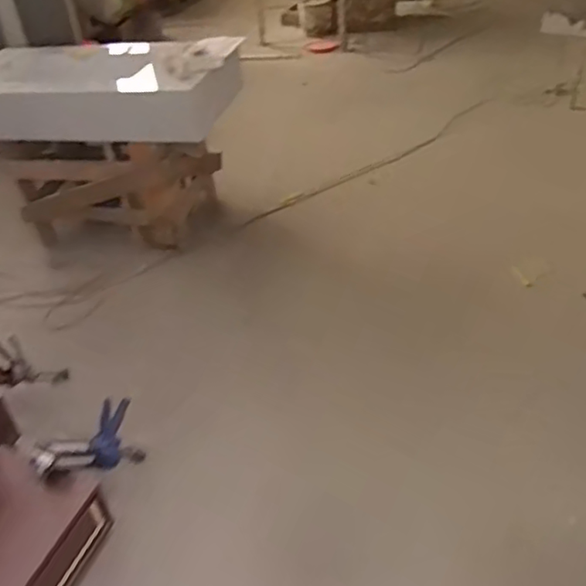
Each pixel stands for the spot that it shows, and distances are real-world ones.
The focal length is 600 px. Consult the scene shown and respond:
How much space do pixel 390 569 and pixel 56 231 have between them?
6.029 ft

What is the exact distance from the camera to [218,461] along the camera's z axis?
173.6 cm

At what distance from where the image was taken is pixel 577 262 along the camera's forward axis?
2380mm

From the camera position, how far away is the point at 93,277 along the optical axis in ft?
8.174

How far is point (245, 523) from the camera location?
159.2 centimetres

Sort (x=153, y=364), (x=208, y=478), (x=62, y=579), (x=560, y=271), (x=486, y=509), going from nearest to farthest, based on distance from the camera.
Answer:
(x=62, y=579) < (x=486, y=509) < (x=208, y=478) < (x=153, y=364) < (x=560, y=271)

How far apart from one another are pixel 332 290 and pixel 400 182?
2.498ft

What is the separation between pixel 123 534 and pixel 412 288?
1.292 metres

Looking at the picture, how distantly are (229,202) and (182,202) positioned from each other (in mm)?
246

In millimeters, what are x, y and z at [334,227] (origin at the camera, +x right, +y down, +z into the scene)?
(163, -262, 2422)

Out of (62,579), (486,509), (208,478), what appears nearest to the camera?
(62,579)

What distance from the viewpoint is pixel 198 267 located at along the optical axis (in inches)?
98.78

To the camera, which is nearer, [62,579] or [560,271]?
[62,579]

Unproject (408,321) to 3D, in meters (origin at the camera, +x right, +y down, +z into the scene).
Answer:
(0.411, 0.103, 2.189)

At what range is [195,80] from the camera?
204.2cm

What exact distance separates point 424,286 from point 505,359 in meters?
0.385

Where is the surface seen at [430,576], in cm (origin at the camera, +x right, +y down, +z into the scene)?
(31.7, 65.8, 143.4)

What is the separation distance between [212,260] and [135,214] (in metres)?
0.374

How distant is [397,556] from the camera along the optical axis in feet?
4.841

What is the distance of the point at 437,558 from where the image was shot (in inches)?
57.53

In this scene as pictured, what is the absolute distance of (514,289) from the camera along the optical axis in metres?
2.261

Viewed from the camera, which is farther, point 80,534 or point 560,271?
point 560,271

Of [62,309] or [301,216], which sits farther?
[301,216]
